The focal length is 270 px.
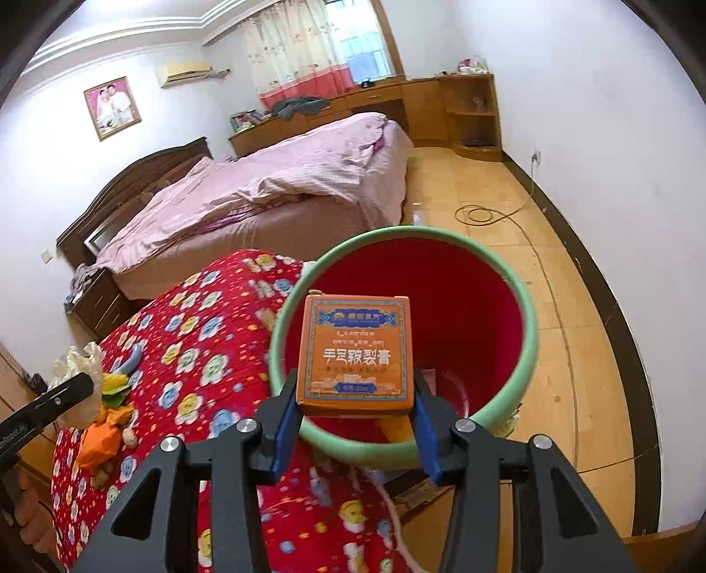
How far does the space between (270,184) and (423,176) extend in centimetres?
152.0

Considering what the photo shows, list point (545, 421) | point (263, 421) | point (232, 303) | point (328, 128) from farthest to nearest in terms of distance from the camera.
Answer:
1. point (328, 128)
2. point (545, 421)
3. point (232, 303)
4. point (263, 421)

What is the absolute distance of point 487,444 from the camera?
6.5 cm

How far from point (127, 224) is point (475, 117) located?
10.559ft

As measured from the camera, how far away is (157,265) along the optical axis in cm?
115.0

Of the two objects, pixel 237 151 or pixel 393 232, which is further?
pixel 237 151

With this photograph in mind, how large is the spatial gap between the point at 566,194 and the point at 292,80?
334.5 cm

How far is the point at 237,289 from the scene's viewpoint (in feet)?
1.17

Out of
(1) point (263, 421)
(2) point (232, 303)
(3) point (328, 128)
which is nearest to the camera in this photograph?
(1) point (263, 421)

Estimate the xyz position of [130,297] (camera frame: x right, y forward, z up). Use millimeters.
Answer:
(-1606, 1462, 63)

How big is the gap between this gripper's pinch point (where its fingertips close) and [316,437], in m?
0.07

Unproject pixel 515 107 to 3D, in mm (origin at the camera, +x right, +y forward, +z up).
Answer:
(1068, 1185, 1315)

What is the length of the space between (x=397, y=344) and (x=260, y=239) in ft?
3.01

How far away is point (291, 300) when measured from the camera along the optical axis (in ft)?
0.93

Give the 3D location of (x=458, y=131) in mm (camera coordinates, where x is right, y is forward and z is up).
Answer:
(1001, 2067, 1686)

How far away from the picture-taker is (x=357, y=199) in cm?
78.4

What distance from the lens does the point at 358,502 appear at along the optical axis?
0.20 metres

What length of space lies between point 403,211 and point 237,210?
1.01 metres

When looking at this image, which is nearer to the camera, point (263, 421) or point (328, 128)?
point (263, 421)

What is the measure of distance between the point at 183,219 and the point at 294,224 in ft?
2.39

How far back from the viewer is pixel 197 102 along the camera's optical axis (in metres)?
2.24

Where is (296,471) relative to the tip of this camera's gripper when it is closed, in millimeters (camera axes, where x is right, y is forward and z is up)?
(-44, 43, -87)

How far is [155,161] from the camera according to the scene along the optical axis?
6.086 ft

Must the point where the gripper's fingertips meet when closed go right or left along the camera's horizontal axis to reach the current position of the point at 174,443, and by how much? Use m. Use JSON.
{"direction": "left", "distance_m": 0.055}

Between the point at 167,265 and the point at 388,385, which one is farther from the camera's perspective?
the point at 167,265

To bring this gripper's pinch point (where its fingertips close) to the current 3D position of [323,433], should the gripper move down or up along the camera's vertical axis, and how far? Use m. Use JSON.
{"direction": "down", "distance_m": 0.051}

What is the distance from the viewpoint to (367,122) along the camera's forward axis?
1477mm
